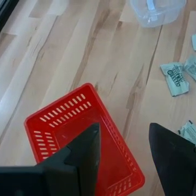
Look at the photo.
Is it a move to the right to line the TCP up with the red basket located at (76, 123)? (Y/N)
N

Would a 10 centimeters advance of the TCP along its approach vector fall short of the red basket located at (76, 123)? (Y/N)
Y

